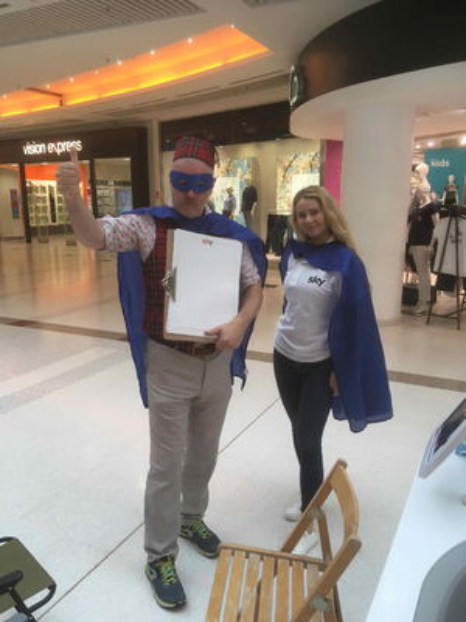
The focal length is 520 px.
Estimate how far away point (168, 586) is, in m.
2.13
